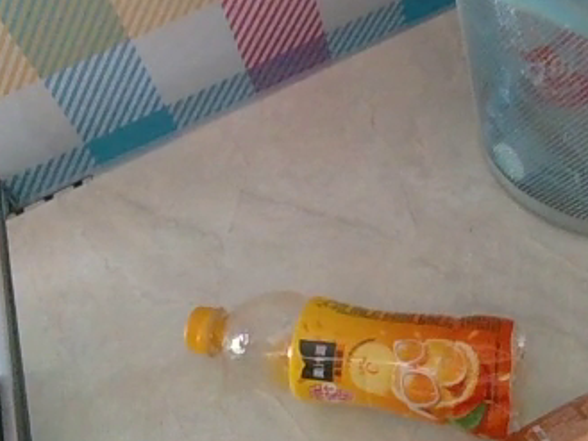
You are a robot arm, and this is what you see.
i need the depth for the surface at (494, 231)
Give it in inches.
19.5 in from the camera.
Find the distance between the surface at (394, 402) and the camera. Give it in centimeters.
The depth is 40.1 cm.
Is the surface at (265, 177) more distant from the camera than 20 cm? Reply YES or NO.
YES
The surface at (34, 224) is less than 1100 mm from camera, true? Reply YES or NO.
YES
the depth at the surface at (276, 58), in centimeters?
It's about 69.3 cm away.
